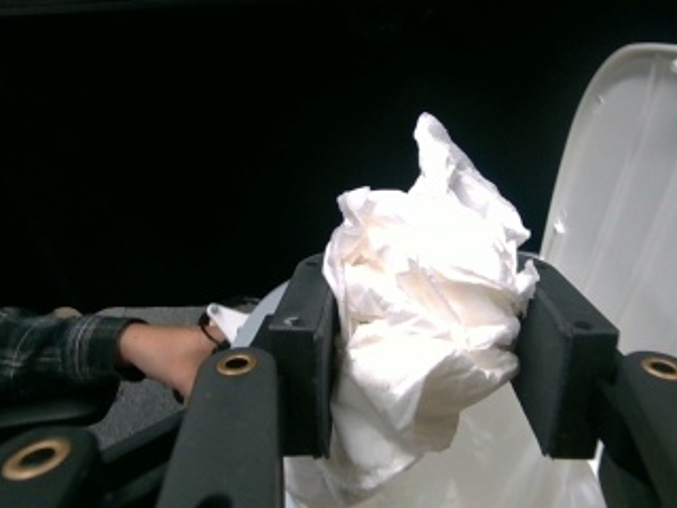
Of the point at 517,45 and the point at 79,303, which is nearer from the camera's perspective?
the point at 517,45

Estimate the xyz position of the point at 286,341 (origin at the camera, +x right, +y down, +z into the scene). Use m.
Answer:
(-0.008, 0.014, 0.072)

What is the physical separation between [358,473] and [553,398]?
0.036 meters

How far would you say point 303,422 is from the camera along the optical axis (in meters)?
0.075

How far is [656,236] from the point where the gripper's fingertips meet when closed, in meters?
0.104

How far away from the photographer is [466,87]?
1.099 meters

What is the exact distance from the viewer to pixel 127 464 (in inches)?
2.51

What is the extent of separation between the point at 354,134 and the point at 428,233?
3.636 feet

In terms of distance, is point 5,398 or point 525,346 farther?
point 5,398

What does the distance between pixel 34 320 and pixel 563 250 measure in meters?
0.501

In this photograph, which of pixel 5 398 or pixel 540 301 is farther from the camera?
pixel 5 398

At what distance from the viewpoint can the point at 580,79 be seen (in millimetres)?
1103

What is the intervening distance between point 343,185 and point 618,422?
3.869ft

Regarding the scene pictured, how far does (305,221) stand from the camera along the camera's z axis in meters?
1.276

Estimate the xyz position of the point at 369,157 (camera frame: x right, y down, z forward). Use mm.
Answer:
(81, -248, 1184)

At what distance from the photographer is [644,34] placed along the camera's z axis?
1.070 m

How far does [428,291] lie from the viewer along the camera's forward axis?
0.078 meters

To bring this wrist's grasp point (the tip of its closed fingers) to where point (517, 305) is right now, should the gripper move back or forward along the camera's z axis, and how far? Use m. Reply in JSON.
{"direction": "back", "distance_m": 0.029}

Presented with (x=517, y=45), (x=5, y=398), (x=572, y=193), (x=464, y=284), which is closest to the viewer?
(x=464, y=284)

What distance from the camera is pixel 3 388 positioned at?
469mm

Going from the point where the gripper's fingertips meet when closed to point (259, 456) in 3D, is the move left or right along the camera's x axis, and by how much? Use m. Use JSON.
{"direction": "left", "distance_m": 0.027}

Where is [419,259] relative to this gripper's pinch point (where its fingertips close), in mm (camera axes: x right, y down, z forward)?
(-4, -6, -32)

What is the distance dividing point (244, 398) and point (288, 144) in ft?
3.742

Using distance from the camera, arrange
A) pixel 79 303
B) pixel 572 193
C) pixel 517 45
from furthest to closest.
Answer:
pixel 79 303 → pixel 517 45 → pixel 572 193

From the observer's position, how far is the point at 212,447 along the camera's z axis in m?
0.055

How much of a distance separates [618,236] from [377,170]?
1.047 metres

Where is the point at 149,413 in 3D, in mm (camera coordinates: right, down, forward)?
(-543, 461, 1369)
